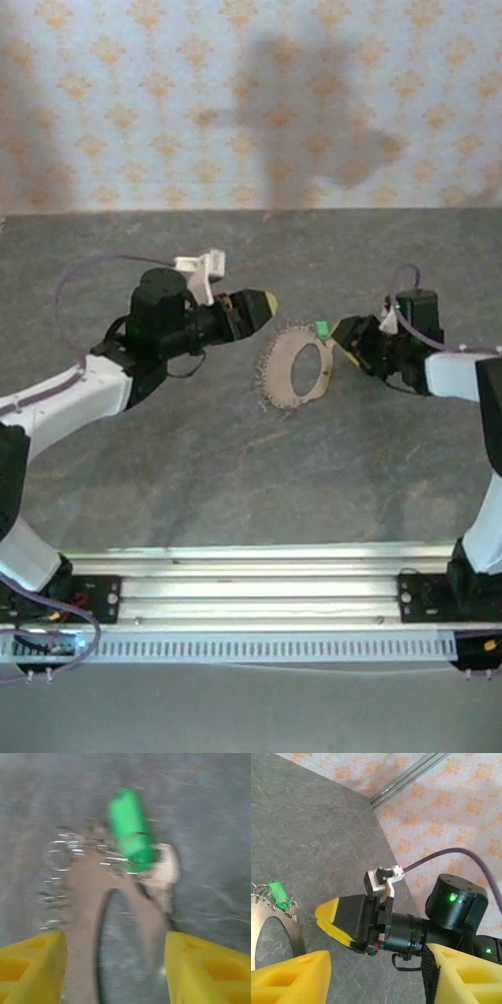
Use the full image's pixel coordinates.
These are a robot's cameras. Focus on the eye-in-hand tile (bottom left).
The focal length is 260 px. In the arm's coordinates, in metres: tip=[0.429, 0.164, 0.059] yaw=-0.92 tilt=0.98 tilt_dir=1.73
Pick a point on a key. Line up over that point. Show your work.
Key: at (167, 870)
Going straight down, the gripper lands at: (185, 920)
Offset right in the image ≈ -0.011 m
Offset up in the image ≈ 0.022 m
Image right, in the arm's axes = (cos(yaw), sin(yaw)) = (cos(-0.92), sin(-0.92)) = (0.606, -0.796)
Image up, in the arm's axes = (-sin(yaw), cos(yaw)) = (0.796, 0.606)
Move = offset right * image right + offset up * image up = -0.011 * (0.606, -0.796) + 0.022 * (0.796, 0.606) = (0.011, 0.022) m
Goal = tip + move = (0.429, 0.164) + (0.011, 0.022) = (0.440, 0.186) m
Length of the move = sqrt(0.011^2 + 0.022^2) = 0.025 m
Lined up already (within 0.02 m)? 0.025 >= 0.02, so no
